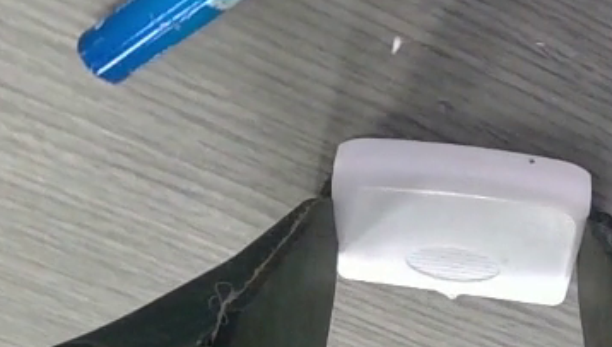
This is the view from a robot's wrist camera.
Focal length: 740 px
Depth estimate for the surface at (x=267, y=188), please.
~0.155 m.

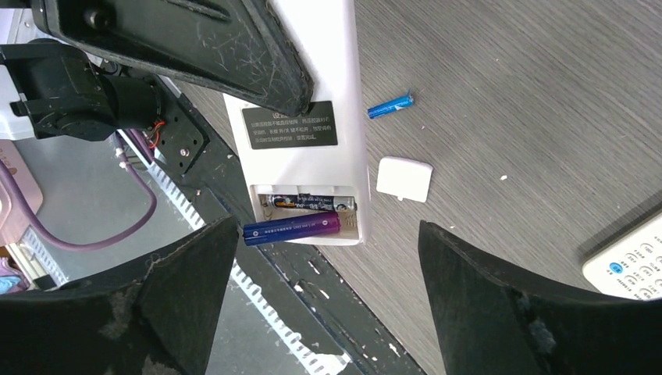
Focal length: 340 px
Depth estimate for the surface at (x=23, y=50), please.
~0.298 m.

